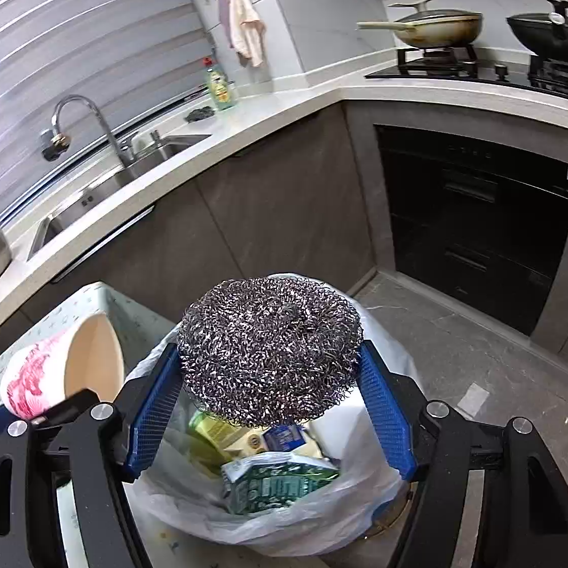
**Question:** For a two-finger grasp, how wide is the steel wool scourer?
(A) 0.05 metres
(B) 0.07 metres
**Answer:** B

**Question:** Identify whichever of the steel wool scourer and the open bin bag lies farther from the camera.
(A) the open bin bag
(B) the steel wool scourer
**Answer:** A

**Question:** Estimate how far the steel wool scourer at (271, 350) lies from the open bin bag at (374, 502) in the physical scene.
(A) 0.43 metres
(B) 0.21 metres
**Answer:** B

